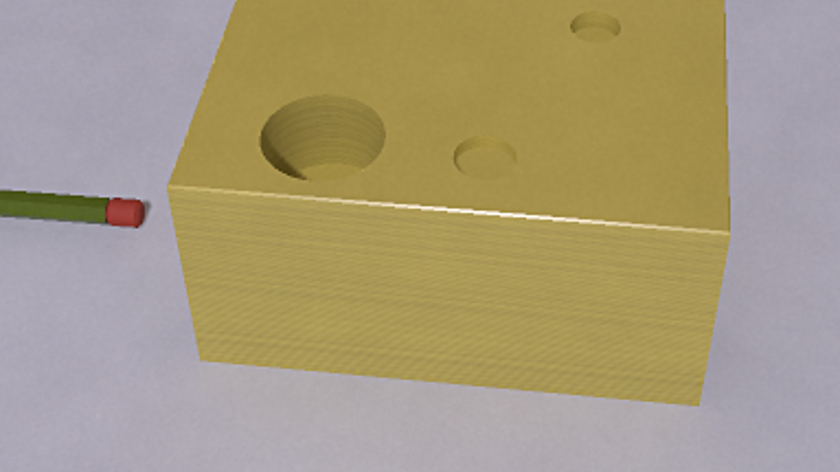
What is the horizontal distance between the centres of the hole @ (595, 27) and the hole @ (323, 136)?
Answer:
77 millimeters.
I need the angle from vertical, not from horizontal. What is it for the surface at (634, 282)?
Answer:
0 deg.
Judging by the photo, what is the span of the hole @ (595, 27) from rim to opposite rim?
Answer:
13 millimeters.
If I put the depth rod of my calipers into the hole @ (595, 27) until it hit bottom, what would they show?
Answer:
5 millimeters.
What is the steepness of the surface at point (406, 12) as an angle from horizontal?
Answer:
0 deg.
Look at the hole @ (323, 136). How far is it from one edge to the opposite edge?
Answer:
29 millimeters.
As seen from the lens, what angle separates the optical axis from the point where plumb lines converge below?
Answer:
43 deg.
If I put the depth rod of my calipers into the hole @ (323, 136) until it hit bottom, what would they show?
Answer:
23 millimeters.
